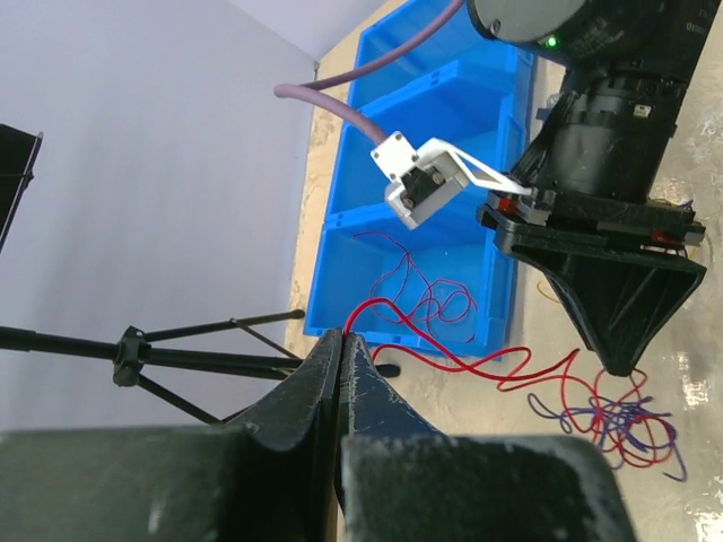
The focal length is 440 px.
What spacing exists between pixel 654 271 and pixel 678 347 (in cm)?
17.6

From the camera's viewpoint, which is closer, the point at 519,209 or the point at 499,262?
the point at 519,209

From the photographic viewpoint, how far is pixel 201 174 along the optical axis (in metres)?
0.806

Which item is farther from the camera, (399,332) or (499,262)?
(399,332)

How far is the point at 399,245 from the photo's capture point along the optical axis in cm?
60.3

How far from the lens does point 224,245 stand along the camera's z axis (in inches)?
31.96

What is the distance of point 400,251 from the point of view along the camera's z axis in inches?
24.59

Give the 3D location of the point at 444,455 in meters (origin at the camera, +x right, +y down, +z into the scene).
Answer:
(0.006, 0.014, 0.033)

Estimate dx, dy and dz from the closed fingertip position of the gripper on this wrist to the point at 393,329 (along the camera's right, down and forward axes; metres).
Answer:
(0.042, 0.050, 0.453)

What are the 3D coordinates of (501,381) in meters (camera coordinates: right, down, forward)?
(0.140, 0.113, 0.467)

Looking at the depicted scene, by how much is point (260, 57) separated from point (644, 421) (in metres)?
0.944

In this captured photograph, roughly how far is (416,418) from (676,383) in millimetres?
366

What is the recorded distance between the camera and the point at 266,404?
0.089 m

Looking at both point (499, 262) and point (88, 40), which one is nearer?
point (499, 262)

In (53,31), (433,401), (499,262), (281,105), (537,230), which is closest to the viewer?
(537,230)

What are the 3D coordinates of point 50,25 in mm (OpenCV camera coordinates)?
(-502, -393, 688)

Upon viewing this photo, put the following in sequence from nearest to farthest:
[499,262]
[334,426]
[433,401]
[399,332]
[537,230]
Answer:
1. [334,426]
2. [537,230]
3. [499,262]
4. [433,401]
5. [399,332]

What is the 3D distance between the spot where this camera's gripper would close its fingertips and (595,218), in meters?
0.142

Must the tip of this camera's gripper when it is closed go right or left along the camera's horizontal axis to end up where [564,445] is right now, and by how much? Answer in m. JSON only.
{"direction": "right", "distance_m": 0.023}

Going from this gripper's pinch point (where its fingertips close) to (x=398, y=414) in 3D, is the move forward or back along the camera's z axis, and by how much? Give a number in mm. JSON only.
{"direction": "back", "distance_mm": 65}

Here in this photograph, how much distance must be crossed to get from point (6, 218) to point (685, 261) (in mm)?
533

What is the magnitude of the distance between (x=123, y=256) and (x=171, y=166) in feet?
0.603

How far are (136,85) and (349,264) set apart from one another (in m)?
0.515

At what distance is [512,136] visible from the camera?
0.484 meters

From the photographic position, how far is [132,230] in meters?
0.714

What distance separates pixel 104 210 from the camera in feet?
2.269

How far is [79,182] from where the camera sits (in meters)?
0.676
